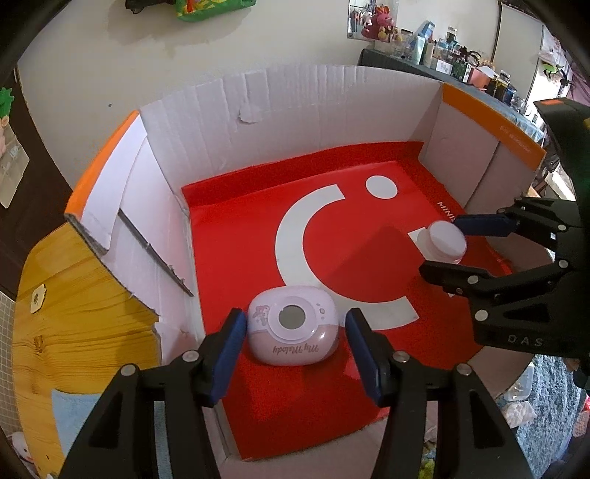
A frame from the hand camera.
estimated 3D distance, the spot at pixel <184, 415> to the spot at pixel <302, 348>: 7.0 centimeters.
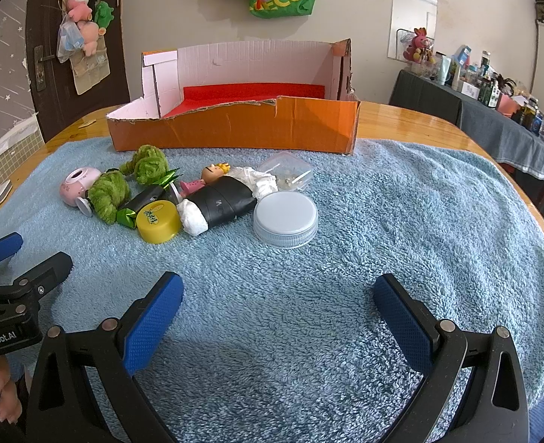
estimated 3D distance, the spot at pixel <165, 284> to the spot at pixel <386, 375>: 9.9 centimeters.
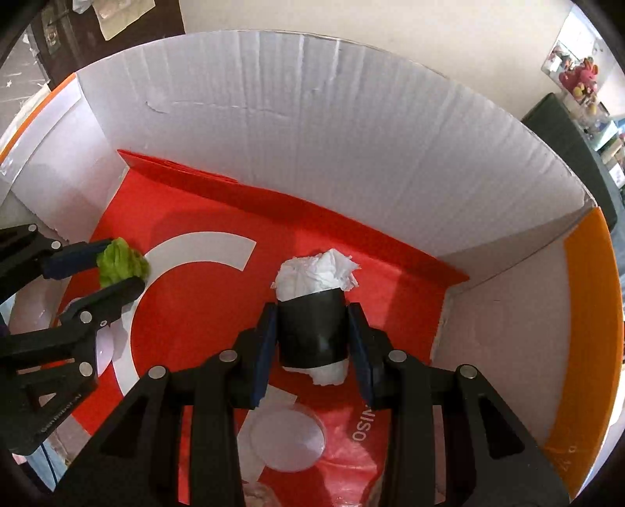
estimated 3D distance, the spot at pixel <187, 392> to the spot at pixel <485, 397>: 9.6 centimeters.
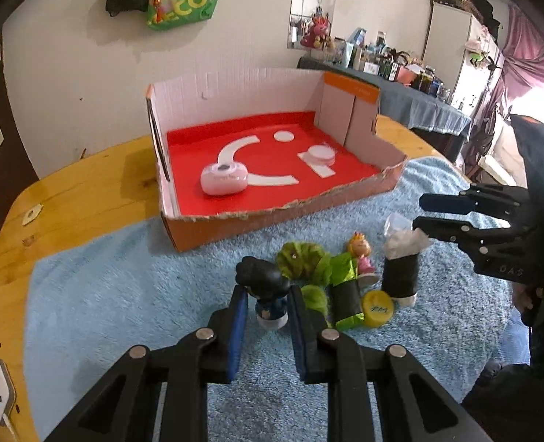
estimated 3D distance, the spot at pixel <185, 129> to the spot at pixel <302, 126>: 20.4 centimeters.
